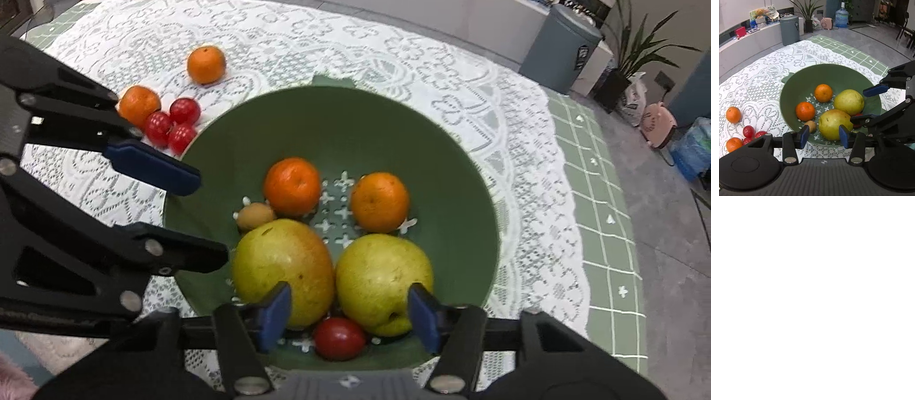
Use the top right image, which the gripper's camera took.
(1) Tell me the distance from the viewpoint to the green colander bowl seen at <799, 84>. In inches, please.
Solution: Approximately 10.1 inches.
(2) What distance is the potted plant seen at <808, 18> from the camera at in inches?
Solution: 59.9 inches.
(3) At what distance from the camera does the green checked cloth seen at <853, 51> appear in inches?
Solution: That's 18.5 inches.
